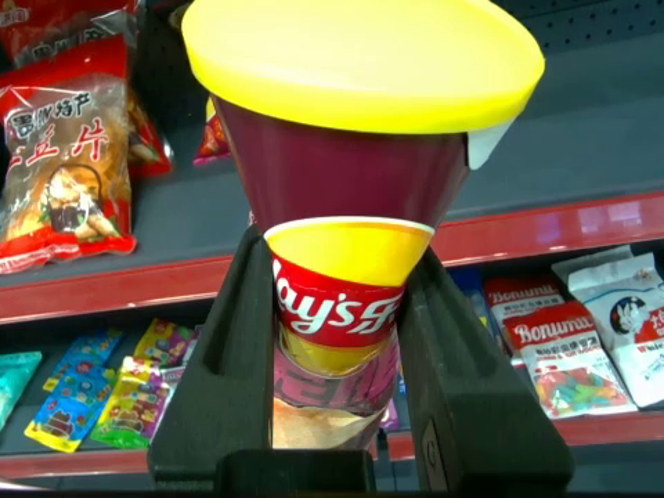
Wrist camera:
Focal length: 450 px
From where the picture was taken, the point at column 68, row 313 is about 45 cm away.
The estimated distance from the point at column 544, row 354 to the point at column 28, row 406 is 94 cm.
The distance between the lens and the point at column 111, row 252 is 44 cm.
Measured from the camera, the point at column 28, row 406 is 82 cm away.
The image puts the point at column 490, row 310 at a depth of 79 cm.
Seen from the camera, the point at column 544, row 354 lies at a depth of 70 cm.
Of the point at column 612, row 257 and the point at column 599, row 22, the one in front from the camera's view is the point at column 599, row 22.
